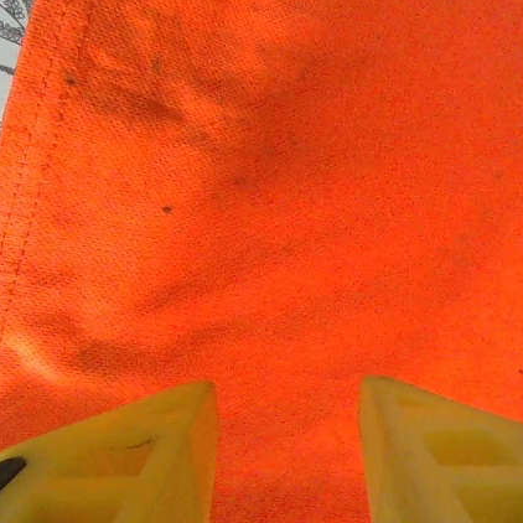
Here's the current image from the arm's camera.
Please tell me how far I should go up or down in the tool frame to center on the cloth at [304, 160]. 15 millimeters up
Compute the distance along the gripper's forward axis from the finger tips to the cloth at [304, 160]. Approx. 104 millimeters
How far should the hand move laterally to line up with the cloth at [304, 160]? 7 millimeters right
